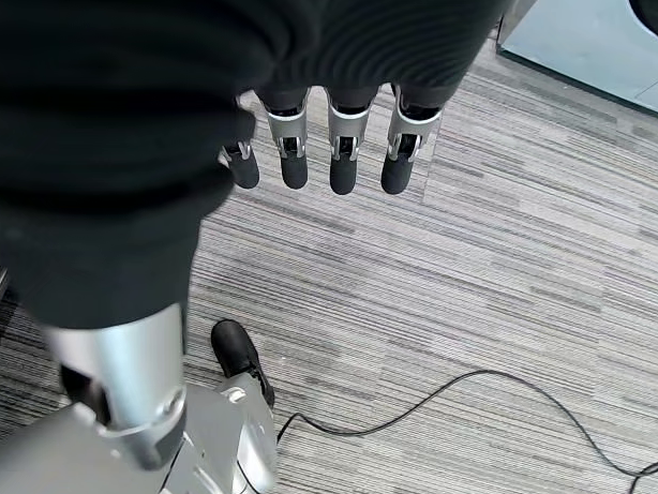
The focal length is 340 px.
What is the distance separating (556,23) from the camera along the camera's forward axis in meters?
0.757

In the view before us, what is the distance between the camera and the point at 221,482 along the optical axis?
0.229 meters

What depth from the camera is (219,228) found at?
0.669 meters

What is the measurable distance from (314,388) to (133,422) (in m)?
0.556

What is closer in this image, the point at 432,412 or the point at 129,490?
the point at 129,490

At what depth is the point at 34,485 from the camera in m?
0.101

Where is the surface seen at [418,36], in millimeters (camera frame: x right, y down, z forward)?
(18, -43, 73)

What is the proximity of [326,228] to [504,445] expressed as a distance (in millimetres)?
542

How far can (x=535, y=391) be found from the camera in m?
0.677

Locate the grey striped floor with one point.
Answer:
(505, 293)

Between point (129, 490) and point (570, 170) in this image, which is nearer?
point (129, 490)

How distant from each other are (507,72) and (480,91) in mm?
99

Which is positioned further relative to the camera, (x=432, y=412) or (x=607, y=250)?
(x=607, y=250)

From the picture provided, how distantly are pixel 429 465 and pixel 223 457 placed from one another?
504 mm

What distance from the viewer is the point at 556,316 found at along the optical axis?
28.60 inches

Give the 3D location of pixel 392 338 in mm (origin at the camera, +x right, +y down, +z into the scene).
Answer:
(125, 181, 663)

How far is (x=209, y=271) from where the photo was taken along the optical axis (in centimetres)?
64.4

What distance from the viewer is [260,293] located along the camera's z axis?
25.49 inches
